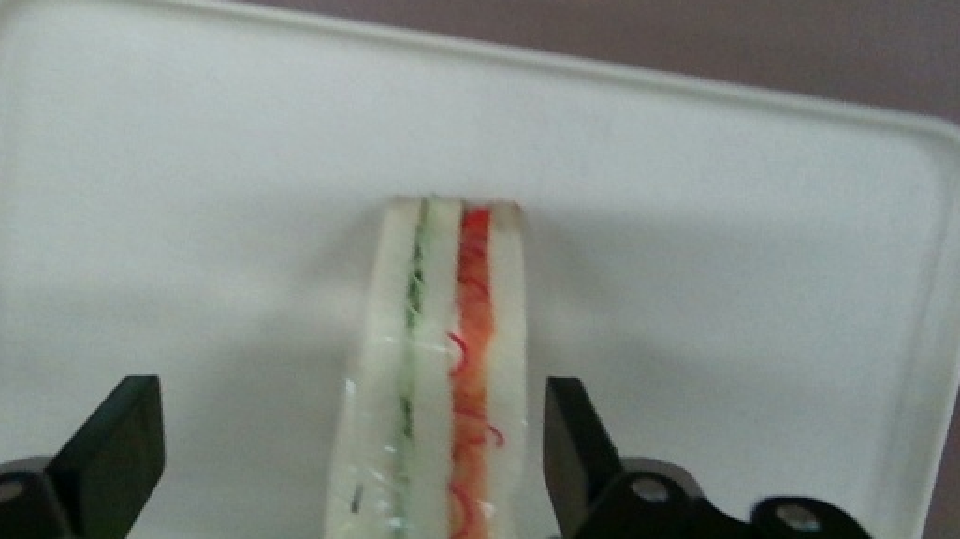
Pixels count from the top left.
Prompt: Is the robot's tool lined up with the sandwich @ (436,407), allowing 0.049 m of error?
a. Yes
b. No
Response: a. Yes

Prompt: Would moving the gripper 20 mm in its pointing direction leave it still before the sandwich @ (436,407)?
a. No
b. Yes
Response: b. Yes

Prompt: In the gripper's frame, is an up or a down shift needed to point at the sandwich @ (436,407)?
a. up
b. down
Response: b. down

